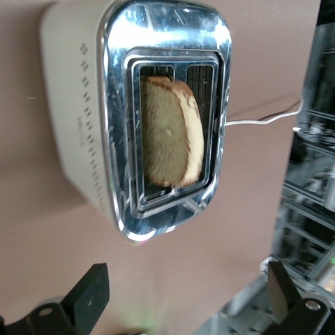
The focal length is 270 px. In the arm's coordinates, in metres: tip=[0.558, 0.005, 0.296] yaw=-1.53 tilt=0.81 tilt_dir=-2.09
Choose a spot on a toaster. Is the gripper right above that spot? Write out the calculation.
Toaster: at (80, 133)
Where the gripper would land: (47, 134)
Gap right in the picture ≈ 0.009 m
Gap up in the picture ≈ 0.031 m
Picture right, in the arm's axes = (cos(yaw), sin(yaw)) = (cos(-1.53), sin(-1.53)) = (0.041, -0.999)
Picture up, in the arm's axes = (-sin(yaw), cos(yaw)) = (0.999, 0.041)
Move = gap right × picture right + gap up × picture up = 0.009 × (0.041, -0.999) + 0.031 × (0.999, 0.041) = (0.031, -0.008) m
Goal = tip + move = (0.558, 0.005) + (0.031, -0.008) = (0.589, -0.003) m
Length of the move = √(0.031² + (-0.008)²) = 0.032 m
Lined up (within 0.02 m)? 0.032 ≥ 0.02, so no
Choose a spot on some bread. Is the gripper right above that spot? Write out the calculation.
Bread: at (170, 133)
Where the gripper would land: (47, 134)
Gap right in the picture ≈ 0.061 m
Gap up in the picture ≈ 0.042 m
Picture right, in the arm's axes = (cos(yaw), sin(yaw)) = (cos(-1.53), sin(-1.53)) = (0.041, -0.999)
Picture up, in the arm's axes = (-sin(yaw), cos(yaw)) = (0.999, 0.041)
Move = gap right × picture right + gap up × picture up = 0.061 × (0.041, -0.999) + 0.042 × (0.999, 0.041) = (0.044, -0.059) m
Goal = tip + move = (0.558, 0.005) + (0.044, -0.059) = (0.602, -0.054) m
Length of the move = √(0.044² + (-0.059)²) = 0.074 m
Lined up (within 0.02 m)? 0.074 ≥ 0.02, so no
